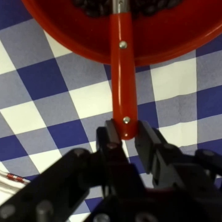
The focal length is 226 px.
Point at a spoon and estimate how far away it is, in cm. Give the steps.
Pixel: (123, 69)
Opposite edges: (111, 70), (134, 69)
Apparent size = √((134 − 111)² + (70 − 69)²) = 23 px
True size ≈ 1.7 cm
Distance = focal length × true size / apparent size = 226 × 1.7 / 23 = 16.7 cm
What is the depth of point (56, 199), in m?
0.09
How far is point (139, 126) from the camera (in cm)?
16.0
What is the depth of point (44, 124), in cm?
27.4
